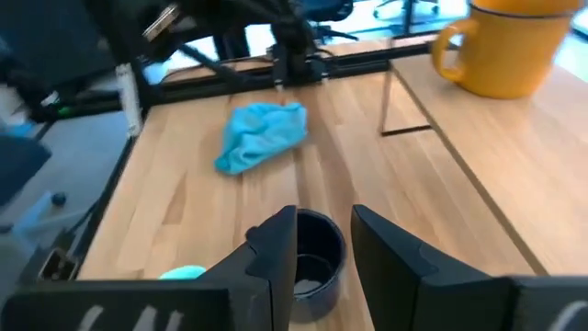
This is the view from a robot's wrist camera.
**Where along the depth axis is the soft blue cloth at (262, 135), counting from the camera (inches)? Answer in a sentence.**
The distance between the camera and the soft blue cloth at (262, 135) comes out to 21 in.

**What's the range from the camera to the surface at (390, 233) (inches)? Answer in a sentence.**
As far as I can tell, the surface at (390, 233) is 3 in from the camera.

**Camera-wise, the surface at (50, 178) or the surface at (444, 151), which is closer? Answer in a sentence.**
Of the surface at (444, 151) and the surface at (50, 178), the one nearer the lens is the surface at (444, 151).

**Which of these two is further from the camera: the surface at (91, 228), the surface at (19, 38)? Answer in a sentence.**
Looking at the surface at (91, 228) and the surface at (19, 38), the one further back is the surface at (19, 38).

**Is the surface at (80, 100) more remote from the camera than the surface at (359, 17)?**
No

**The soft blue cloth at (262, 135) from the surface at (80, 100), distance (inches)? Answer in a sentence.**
From the soft blue cloth at (262, 135) to the surface at (80, 100) it is 21 in.

